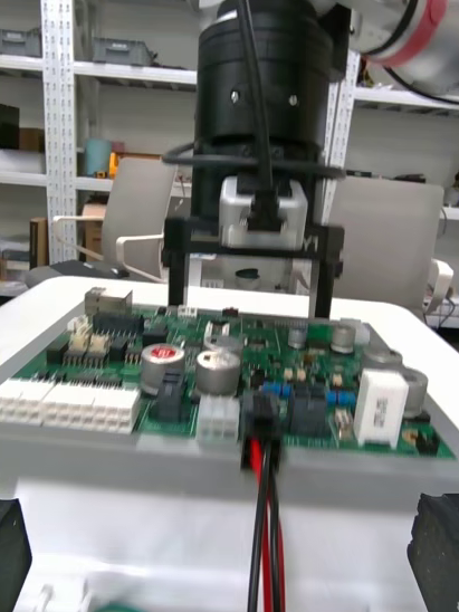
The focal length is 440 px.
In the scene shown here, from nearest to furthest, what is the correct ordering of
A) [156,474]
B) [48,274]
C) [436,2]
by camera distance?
[156,474]
[436,2]
[48,274]

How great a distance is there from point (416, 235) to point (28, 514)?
184.9 centimetres

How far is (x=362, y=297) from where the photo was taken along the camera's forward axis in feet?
5.910

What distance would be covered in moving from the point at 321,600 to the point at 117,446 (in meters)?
0.093

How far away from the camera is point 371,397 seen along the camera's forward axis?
0.506ft

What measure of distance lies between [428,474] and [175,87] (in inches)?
107.72

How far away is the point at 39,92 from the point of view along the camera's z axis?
99.52 inches

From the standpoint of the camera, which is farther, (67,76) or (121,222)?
(67,76)

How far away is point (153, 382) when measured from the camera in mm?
179

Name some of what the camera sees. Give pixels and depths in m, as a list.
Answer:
- board (111, 343): 0.229 m
- plug (259, 414): 0.149 m

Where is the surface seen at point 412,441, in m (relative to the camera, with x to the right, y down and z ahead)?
(0.066, 0.049, 0.156)

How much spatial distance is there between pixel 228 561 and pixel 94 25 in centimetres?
303.0

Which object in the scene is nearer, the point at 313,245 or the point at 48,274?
the point at 313,245

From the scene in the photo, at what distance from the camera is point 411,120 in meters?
2.772

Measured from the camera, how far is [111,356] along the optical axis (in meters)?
0.212

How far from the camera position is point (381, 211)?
1801 mm

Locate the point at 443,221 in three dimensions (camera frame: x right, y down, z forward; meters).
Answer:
(1.408, -0.554, 2.867)

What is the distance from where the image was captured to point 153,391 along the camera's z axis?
0.588ft
